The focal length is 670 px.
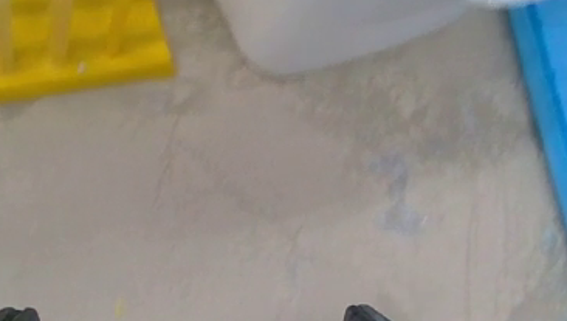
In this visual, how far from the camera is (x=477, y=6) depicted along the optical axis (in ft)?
1.715

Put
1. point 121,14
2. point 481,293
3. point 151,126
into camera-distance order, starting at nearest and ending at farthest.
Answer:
point 121,14, point 151,126, point 481,293

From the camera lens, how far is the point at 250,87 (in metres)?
0.433

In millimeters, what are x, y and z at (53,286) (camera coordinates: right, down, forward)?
(-125, 68, 347)

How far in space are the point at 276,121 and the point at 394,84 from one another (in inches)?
3.71

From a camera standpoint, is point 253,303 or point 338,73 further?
point 338,73

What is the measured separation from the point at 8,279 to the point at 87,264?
4.2 centimetres

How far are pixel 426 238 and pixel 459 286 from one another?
0.036 meters

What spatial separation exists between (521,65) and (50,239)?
1.184ft

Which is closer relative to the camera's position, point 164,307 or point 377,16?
point 164,307

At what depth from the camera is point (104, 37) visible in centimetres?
39.5

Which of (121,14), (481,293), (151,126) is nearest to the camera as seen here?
(121,14)

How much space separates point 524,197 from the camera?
0.474 metres

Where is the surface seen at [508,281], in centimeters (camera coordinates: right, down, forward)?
(14.6, 8.0, 44.6)

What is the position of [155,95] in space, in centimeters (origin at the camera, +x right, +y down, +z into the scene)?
(-7.9, -4.0, 40.9)

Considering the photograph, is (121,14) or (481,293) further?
(481,293)

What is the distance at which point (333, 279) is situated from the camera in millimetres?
404

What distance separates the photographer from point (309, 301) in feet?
1.291

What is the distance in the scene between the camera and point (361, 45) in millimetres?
446

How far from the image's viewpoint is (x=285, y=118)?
434 mm

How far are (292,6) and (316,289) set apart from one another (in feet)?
0.534

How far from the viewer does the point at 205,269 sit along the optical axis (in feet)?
1.244

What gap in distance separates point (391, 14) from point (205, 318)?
211mm
